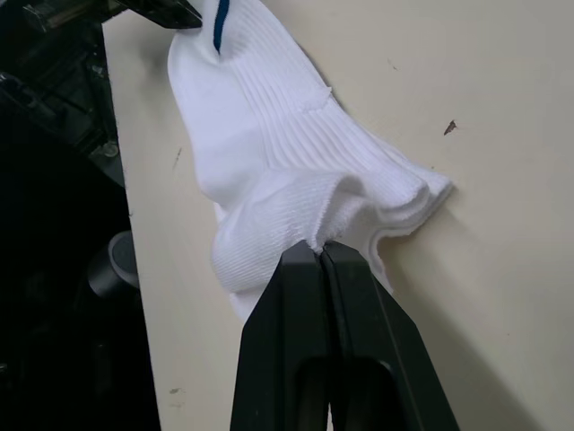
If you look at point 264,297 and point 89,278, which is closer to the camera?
point 264,297

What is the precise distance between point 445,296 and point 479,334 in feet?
0.047

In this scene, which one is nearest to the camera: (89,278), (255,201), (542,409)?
(542,409)

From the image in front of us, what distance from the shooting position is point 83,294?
345 mm

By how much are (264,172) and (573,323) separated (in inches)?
4.60

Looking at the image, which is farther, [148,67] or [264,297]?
[148,67]

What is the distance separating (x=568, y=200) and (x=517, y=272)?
0.093ft

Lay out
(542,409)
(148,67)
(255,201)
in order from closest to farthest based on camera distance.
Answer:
(542,409) < (255,201) < (148,67)

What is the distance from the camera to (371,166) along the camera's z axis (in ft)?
0.419

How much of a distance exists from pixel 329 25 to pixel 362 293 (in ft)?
0.587

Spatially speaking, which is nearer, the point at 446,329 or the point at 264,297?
the point at 264,297

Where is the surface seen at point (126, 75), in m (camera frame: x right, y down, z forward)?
(-0.134, -0.116, 0.293)

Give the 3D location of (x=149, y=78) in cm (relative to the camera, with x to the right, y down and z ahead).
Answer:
(-10.7, -10.6, 27.4)

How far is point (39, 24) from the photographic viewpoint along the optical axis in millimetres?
212

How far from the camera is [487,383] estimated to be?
10.0cm

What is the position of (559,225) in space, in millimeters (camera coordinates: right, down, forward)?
(85, 4, 108)

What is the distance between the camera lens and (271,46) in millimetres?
193

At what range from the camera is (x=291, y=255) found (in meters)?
0.083

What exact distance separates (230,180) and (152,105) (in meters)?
0.134

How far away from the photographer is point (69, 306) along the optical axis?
0.320m

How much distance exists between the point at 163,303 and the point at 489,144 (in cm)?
15.6

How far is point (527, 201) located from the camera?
114 mm

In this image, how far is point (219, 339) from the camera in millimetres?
146
